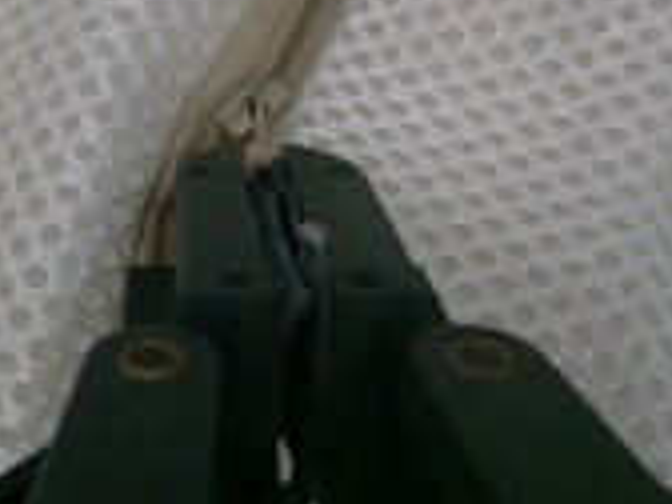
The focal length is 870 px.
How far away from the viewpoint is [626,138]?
10.6cm

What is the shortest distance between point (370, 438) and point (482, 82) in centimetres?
4.9

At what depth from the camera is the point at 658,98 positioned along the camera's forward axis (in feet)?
0.351

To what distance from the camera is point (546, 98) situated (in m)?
0.107

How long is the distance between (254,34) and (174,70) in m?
0.013

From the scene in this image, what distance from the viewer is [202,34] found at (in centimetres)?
10.7

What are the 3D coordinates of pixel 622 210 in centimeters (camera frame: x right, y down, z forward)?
(3.2, -0.5, 10.5)

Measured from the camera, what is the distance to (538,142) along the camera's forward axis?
0.346ft

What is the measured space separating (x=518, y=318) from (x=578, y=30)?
0.036 metres

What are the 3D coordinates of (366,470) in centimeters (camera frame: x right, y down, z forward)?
(0.2, 1.9, 8.0)

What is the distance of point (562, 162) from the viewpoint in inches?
4.13

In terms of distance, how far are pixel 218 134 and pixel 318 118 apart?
0.013m

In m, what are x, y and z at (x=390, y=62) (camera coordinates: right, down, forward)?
(0.007, -0.024, 0.109)

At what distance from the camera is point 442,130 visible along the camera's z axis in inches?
4.20

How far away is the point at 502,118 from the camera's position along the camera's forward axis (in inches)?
4.20

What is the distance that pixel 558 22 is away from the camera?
0.109 m
